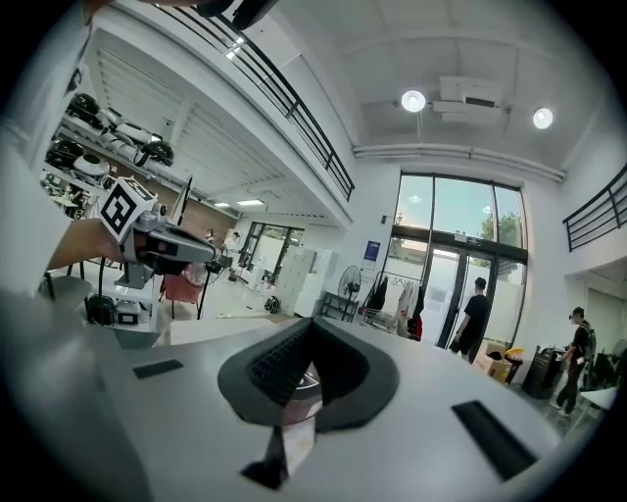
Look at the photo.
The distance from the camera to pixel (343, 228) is 3.78 meters.
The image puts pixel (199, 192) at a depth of 4.61 meters.
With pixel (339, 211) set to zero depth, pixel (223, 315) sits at -0.78 meters.
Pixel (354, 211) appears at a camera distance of 3.88 meters.
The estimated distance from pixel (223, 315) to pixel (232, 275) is 2.80 meters.
